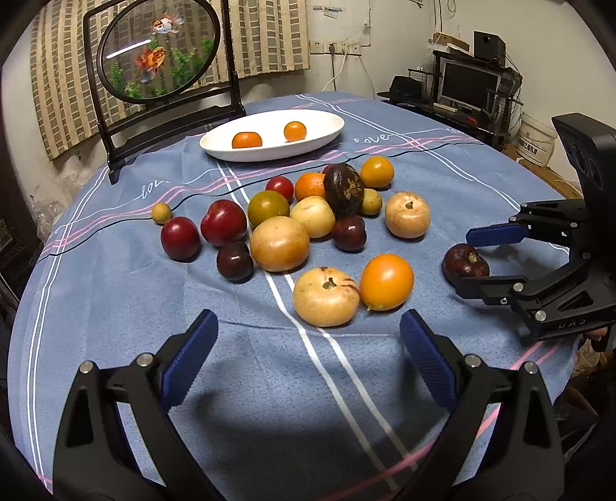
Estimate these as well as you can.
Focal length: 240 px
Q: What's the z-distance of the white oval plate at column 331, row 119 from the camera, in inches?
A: 16.2 in.
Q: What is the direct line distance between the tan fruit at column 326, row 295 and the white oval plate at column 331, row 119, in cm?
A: 38.7 cm.
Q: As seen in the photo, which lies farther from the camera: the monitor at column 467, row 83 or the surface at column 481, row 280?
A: The monitor at column 467, row 83.
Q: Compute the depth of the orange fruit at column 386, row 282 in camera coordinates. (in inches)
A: 5.5 in.
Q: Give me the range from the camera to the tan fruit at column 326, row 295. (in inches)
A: 5.3 in.
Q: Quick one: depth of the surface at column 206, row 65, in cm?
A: 40.1 cm.
